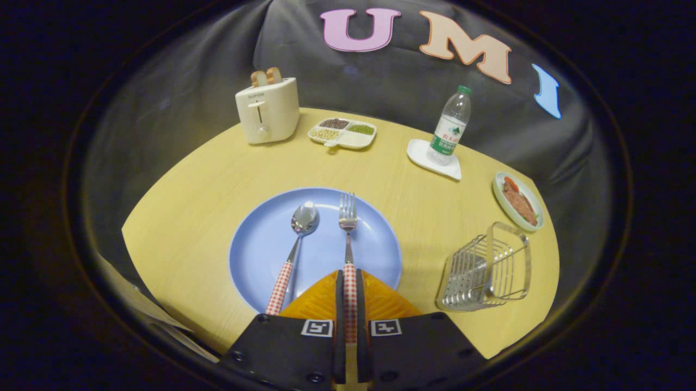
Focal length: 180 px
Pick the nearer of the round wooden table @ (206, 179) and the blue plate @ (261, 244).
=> blue plate
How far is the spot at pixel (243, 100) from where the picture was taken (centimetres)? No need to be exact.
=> 28
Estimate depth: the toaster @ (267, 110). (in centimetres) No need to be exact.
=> 32
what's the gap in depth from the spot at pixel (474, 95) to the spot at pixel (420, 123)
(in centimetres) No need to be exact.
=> 19
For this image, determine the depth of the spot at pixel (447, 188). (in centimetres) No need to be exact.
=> 34
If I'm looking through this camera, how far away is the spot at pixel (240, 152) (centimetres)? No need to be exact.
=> 38
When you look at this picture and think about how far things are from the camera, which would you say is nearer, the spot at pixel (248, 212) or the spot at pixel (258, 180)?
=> spot at pixel (248, 212)
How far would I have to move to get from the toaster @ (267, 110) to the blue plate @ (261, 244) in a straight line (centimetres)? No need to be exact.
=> 33
